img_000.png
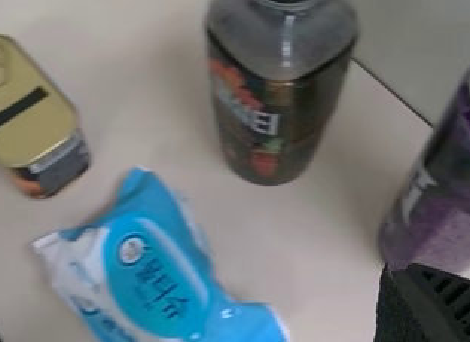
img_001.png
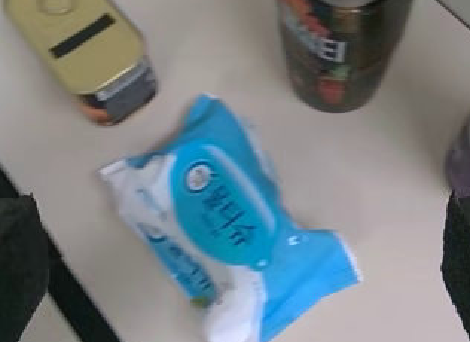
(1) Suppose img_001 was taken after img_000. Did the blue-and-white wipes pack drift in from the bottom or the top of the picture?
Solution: The bottom
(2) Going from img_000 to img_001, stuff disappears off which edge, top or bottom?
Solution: Top
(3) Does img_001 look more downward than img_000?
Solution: Yes
